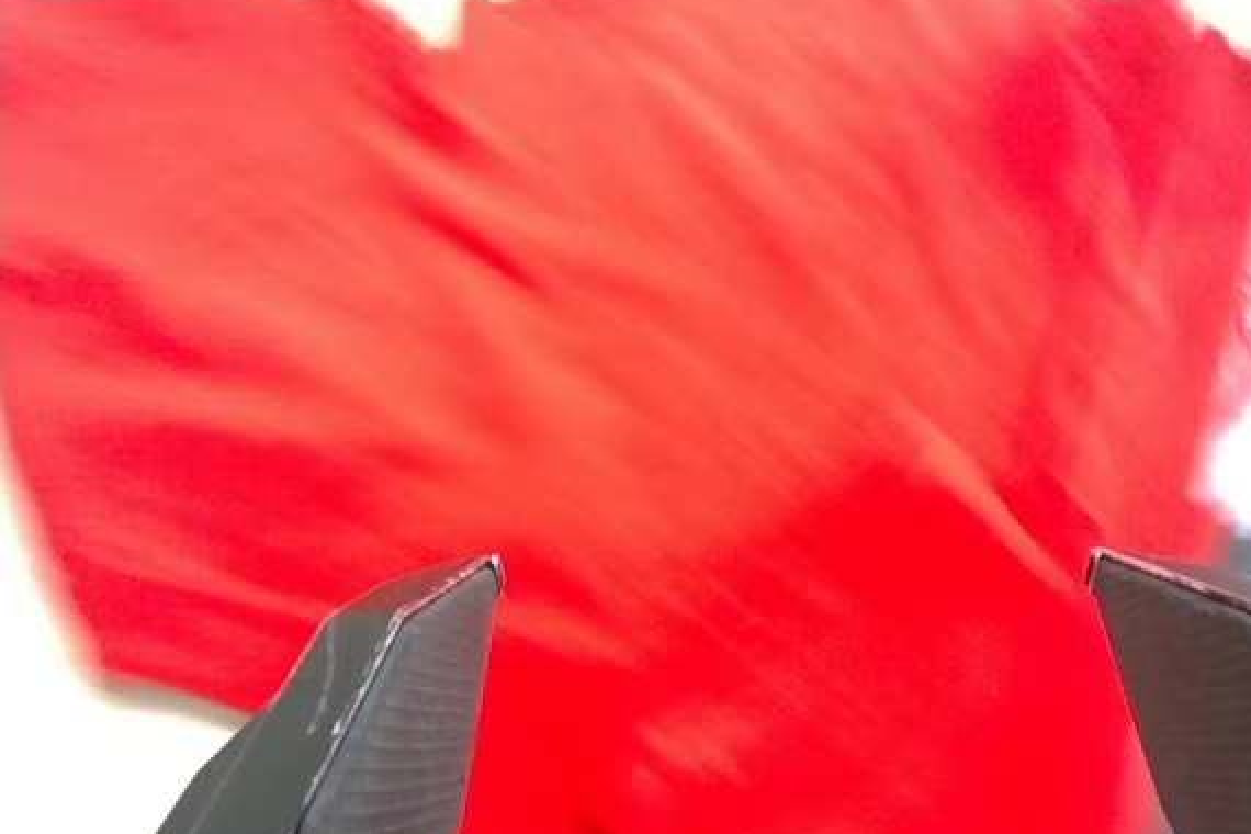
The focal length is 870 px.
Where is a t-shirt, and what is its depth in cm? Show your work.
Position in the image: (769, 422)
Endpoints: (34, 511), (1210, 511)
Size in pixels = 1210 - 34 = 1176 px
True size ~ 27.1 cm
Depth = focal length * true size / size in pixels = 870 * 27.1 / 1176 = 20.0 cm
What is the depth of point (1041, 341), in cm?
24.4
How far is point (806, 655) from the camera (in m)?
0.182
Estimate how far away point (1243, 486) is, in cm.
22.7
